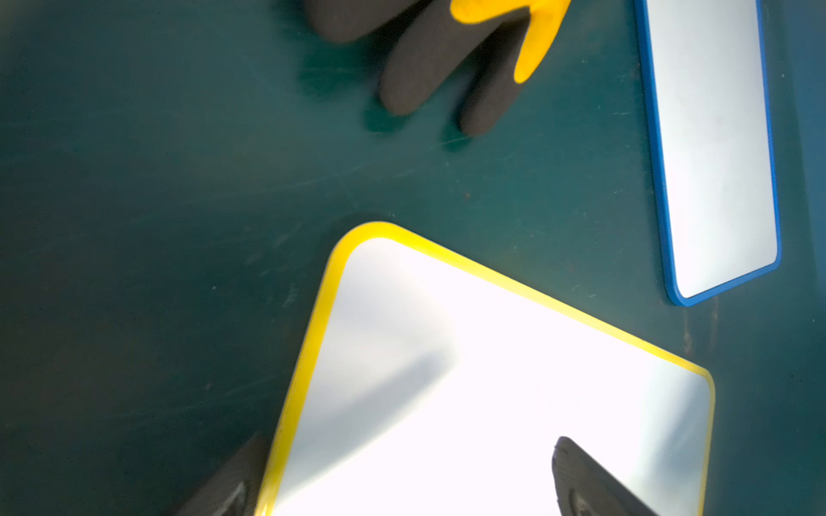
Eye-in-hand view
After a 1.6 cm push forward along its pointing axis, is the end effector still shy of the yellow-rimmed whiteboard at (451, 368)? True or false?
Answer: True
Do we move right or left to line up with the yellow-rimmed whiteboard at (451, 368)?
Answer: Right
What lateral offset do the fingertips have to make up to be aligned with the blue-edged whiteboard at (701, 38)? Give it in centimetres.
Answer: 22.0 cm to the right
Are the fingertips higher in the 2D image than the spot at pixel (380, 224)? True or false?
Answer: False
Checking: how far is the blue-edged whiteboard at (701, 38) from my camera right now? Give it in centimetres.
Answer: 21.8 cm
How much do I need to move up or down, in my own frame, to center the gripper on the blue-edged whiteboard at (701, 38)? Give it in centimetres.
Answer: 13.6 cm up
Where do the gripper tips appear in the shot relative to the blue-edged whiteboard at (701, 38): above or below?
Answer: Below
